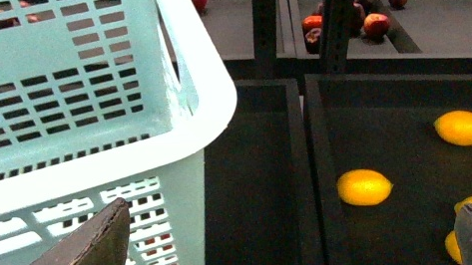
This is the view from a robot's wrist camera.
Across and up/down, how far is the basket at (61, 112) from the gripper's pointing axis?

left: 22.0 centimeters / down: 12.8 centimeters

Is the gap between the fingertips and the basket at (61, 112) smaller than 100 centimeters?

yes

